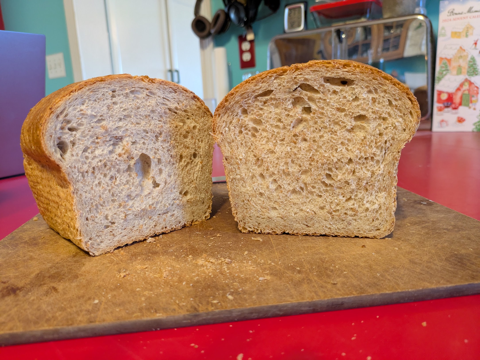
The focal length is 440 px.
* **the sliced bread loaf half @ x=316, y=148 behind the point at x=166, y=309 (depth):** 6.0 cm
* **distance the sliced bread loaf half @ x=316, y=148 to the point at x=412, y=301:** 10.2 cm
* **camera range to the point at x=295, y=100:** 26.9 cm
* **sensor-to-point at x=11, y=88 distance:** 38.3 cm
